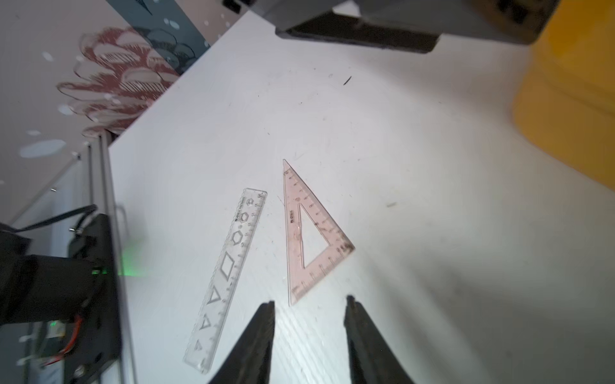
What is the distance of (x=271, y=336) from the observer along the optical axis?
0.284ft

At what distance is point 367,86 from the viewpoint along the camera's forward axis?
229 mm

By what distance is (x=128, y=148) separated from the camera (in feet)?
1.218

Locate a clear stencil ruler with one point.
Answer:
[226, 276]

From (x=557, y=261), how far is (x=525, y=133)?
84 millimetres

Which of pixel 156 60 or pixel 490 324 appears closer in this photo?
pixel 490 324

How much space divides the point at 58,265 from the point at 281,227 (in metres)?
0.257

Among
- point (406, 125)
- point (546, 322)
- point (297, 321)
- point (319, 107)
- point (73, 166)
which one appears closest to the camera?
point (546, 322)

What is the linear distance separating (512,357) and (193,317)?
0.785 ft

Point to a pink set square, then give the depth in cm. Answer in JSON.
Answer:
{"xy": [293, 233], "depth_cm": 19.7}

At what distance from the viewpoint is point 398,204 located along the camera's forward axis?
0.174m

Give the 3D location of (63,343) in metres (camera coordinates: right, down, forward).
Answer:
(-0.261, 0.154, 0.231)

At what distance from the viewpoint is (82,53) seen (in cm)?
35.1

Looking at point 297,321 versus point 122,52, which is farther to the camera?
point 122,52

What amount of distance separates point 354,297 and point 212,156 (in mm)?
230

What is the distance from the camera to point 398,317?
0.147m

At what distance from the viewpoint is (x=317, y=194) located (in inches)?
8.01

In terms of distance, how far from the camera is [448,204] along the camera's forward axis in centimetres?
16.1

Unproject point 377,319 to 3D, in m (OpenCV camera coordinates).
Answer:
(0.049, 0.084, 0.151)
